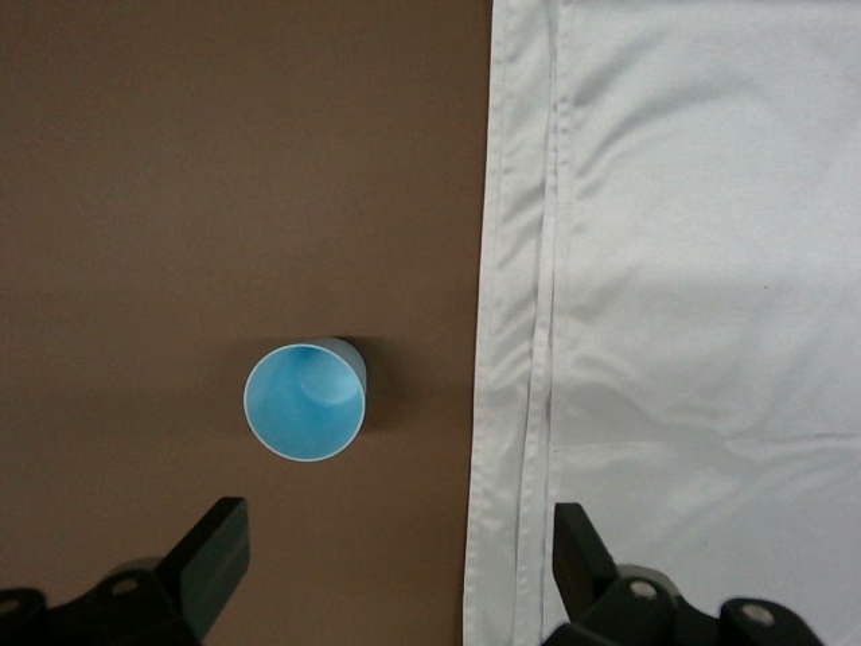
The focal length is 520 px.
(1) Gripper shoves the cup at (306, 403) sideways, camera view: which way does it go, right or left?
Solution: left
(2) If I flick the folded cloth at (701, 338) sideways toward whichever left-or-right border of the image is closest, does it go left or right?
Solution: right
